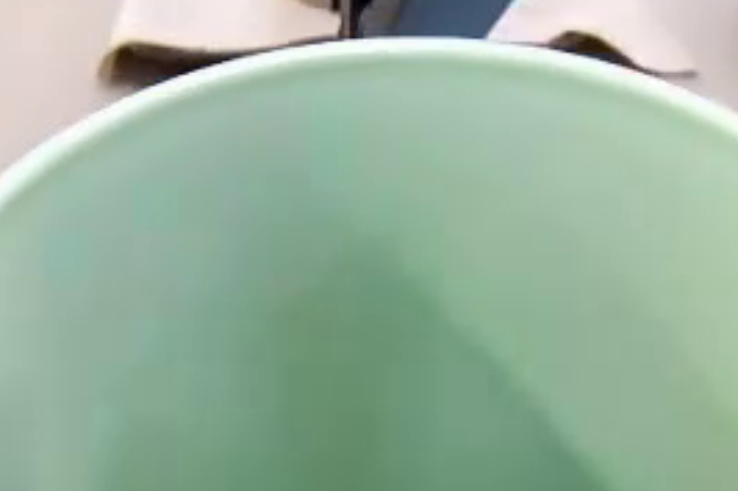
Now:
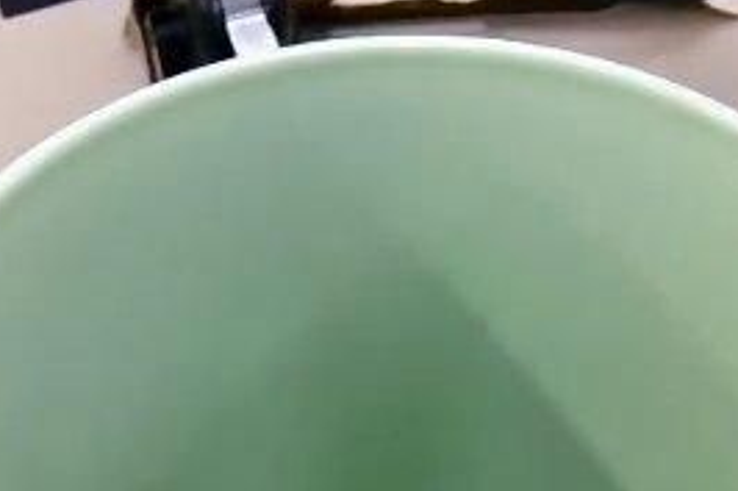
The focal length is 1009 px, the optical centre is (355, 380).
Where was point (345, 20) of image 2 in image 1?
hidden
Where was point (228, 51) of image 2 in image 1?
hidden
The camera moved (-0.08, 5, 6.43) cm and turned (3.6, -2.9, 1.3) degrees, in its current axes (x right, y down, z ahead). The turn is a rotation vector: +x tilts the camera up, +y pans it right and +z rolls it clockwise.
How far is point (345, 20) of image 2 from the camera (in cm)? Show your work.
Same point in image 1: hidden, so can't triangulate
Estimated depth ≈ 52.2 cm
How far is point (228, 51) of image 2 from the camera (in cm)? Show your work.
Same point in image 1: hidden, so can't triangulate
Estimated depth ≈ 21.0 cm
